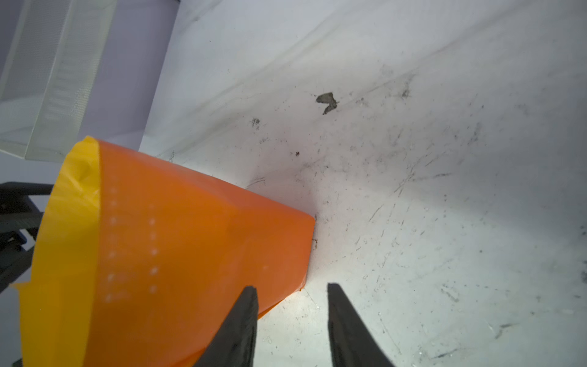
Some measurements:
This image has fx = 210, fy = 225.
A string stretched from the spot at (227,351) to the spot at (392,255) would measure 0.185m.
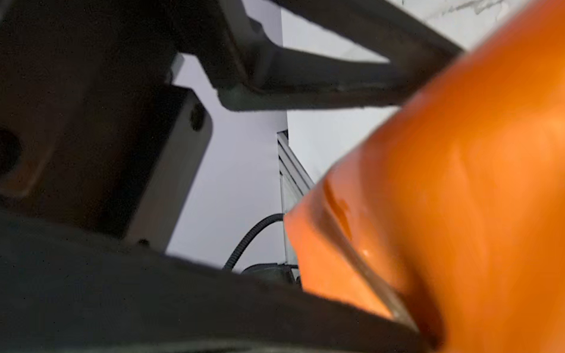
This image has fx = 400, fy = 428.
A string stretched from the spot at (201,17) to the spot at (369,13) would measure 0.045m.
